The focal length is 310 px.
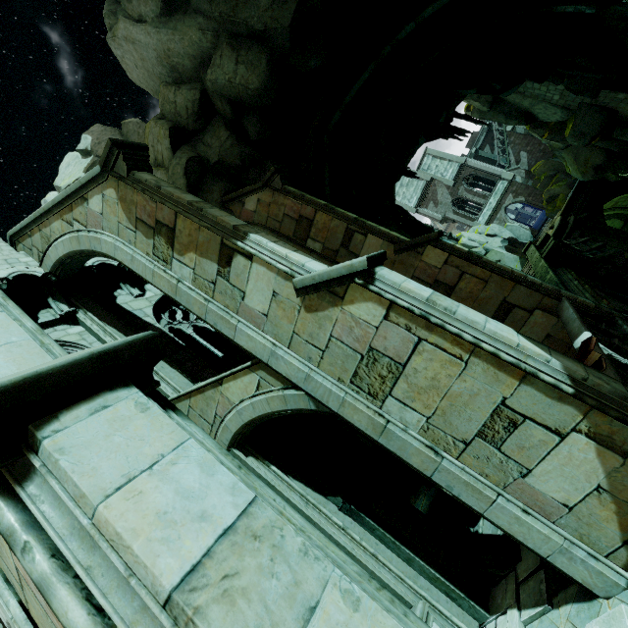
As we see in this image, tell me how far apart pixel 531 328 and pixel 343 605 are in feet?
32.3

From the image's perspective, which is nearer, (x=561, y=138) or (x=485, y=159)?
(x=561, y=138)

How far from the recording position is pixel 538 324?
880 cm

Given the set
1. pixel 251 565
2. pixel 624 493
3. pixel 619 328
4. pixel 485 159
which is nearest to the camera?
pixel 251 565

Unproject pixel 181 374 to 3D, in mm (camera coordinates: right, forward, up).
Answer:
(-3917, 9250, -1778)

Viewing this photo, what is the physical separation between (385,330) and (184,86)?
13749 millimetres

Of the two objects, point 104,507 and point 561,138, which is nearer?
point 104,507

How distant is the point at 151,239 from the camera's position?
7.12 meters

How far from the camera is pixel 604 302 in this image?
30.4 feet

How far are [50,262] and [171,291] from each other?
5.77 metres

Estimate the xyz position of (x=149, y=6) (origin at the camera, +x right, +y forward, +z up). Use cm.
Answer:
(-585, 1118, 1095)

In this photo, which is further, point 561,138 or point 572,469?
point 561,138

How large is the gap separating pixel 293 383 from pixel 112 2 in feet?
55.9

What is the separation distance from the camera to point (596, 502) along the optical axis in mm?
4047

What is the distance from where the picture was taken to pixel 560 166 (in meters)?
35.5

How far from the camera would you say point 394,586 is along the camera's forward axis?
6441 millimetres

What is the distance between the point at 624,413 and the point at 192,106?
15.8 m

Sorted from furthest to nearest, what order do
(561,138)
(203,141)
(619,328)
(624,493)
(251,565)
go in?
(561,138)
(203,141)
(619,328)
(624,493)
(251,565)

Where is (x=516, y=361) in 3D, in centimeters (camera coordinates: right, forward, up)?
(258, 400, -61)

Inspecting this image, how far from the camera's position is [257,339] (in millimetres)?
6195

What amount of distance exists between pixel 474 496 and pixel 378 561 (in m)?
3.25

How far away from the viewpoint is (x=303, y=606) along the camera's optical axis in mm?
1128

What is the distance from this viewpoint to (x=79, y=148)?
1686cm
